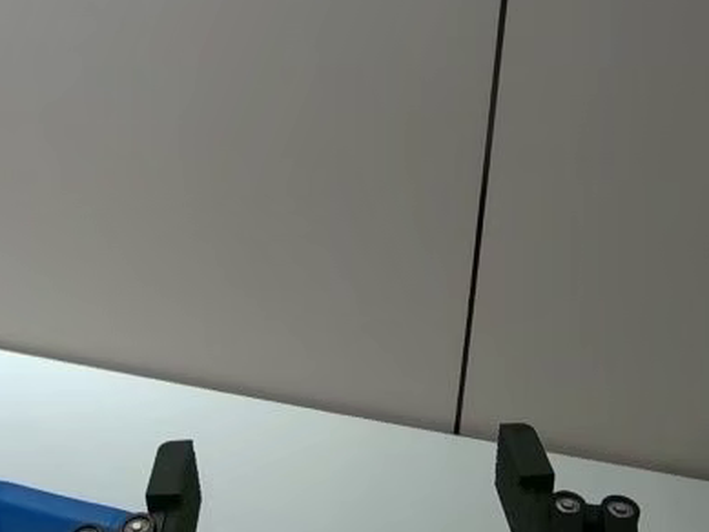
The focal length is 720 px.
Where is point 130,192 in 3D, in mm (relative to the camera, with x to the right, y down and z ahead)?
(-184, -60, 581)

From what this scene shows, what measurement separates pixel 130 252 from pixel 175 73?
159 millimetres

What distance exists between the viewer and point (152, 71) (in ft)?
1.771

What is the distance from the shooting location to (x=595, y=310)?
0.514m

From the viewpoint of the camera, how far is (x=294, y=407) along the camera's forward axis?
58.8 centimetres

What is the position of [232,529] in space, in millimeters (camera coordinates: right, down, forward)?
(-80, 171, 461)

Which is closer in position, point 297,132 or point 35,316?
point 297,132

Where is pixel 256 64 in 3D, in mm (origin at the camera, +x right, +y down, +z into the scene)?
(-71, -145, 516)

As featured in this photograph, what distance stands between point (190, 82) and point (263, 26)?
0.073 metres

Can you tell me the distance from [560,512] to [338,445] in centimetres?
41.5

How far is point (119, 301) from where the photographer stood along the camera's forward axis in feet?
2.035

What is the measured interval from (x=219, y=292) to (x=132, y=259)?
0.083 metres

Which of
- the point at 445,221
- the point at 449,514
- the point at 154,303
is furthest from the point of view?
the point at 154,303

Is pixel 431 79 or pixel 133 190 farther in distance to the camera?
pixel 133 190

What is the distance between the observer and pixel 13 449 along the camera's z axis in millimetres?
519

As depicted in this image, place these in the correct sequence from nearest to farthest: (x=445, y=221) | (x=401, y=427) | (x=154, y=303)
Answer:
(x=445, y=221)
(x=401, y=427)
(x=154, y=303)

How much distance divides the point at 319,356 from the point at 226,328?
83mm

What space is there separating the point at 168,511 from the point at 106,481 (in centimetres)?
38.9

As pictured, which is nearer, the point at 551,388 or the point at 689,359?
the point at 689,359

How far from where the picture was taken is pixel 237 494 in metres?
0.489

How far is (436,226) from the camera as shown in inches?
20.62

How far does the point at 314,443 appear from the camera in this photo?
1.788 feet

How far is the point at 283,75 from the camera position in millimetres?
514
